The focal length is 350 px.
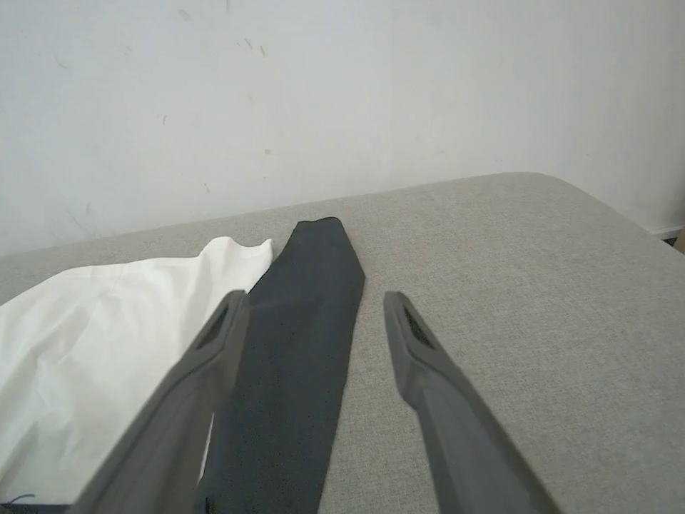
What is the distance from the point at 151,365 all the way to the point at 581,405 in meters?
0.32

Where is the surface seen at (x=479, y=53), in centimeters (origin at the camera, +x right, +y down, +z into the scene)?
(22.1, -33.0, 57.9)

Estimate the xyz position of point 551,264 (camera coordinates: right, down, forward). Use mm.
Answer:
(206, 8, 361)

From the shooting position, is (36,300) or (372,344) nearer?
(372,344)

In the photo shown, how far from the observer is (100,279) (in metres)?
0.39

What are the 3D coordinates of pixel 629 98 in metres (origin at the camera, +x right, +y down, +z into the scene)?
(0.528, -0.291, 0.664)

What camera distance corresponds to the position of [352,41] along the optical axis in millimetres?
541

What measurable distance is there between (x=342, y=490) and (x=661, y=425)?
0.21 m

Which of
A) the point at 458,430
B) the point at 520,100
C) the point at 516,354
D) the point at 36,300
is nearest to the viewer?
the point at 458,430

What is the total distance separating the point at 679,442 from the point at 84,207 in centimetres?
82.9

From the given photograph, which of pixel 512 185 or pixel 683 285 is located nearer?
pixel 683 285

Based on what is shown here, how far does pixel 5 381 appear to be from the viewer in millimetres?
279

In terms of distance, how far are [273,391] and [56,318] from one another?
0.26 m

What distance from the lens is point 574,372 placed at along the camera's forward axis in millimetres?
265

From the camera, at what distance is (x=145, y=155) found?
587mm

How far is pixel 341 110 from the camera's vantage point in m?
0.60

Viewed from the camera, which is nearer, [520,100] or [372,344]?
[372,344]

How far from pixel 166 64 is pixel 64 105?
0.18 meters

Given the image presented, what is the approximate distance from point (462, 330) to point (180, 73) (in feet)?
1.77

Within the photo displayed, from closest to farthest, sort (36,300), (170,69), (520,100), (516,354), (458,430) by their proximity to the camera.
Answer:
(458,430)
(516,354)
(36,300)
(170,69)
(520,100)

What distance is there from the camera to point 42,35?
462 millimetres

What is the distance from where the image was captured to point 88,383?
0.27 meters

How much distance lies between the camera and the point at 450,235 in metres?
0.41
